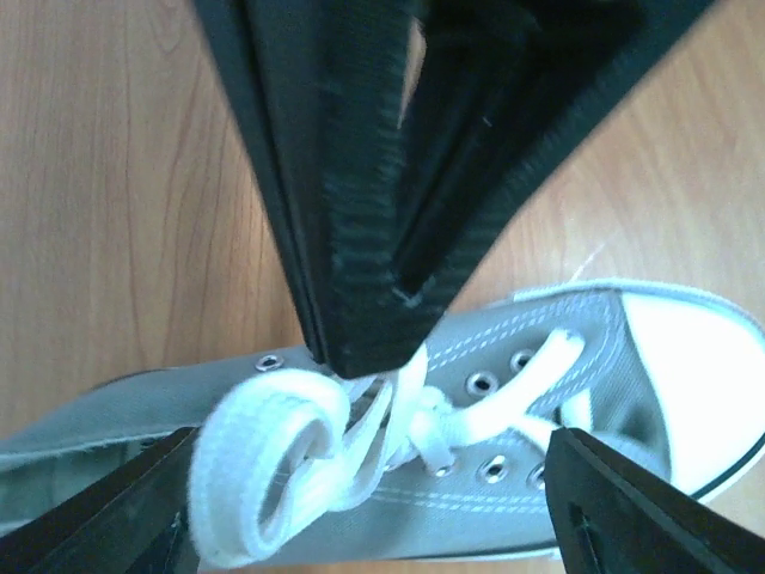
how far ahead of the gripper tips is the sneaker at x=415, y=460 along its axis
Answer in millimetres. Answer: 25 mm.
